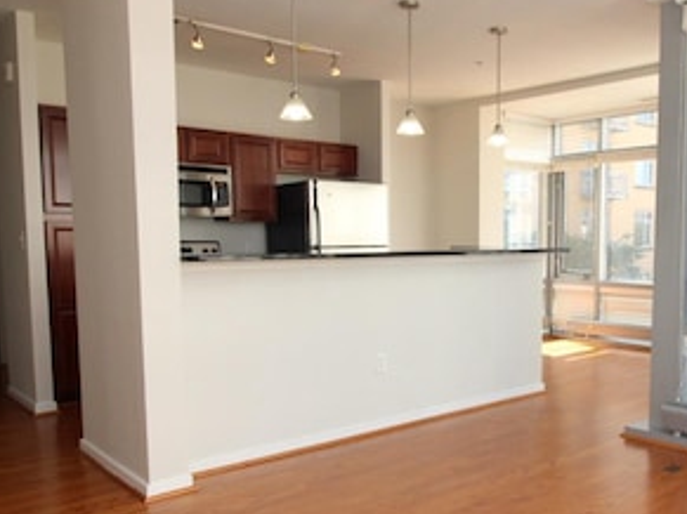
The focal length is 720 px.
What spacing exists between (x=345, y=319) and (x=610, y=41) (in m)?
3.07

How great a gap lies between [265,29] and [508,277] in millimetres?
2573

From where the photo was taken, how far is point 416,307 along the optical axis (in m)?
4.92

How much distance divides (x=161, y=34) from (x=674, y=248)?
307cm

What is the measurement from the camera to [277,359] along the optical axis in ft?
14.1

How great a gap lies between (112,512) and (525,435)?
246cm

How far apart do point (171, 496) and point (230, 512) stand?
0.40 metres

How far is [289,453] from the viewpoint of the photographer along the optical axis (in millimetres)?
4282

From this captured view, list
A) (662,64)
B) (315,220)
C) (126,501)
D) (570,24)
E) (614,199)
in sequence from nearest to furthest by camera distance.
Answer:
(126,501), (662,64), (570,24), (315,220), (614,199)

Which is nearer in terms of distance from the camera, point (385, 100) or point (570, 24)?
point (570, 24)

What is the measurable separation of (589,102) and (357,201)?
2965 mm

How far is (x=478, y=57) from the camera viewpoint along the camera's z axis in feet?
20.4

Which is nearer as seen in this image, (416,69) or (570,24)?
(570,24)

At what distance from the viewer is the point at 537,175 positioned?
8.94m

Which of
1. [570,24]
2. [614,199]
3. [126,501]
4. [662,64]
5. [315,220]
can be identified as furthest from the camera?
[614,199]

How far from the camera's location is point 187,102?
6790mm

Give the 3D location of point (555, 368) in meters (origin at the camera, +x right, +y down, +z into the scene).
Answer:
(2.05, 1.08, 6.68)

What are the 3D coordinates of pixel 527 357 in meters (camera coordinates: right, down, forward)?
(1.49, 0.81, 5.60)

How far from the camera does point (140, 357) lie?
3.65 metres

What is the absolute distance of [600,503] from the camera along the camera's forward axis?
3.28 meters

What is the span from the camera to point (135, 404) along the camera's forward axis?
375cm

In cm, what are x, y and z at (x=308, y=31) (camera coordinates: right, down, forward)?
(-22, -166, 566)

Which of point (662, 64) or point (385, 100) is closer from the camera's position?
point (662, 64)
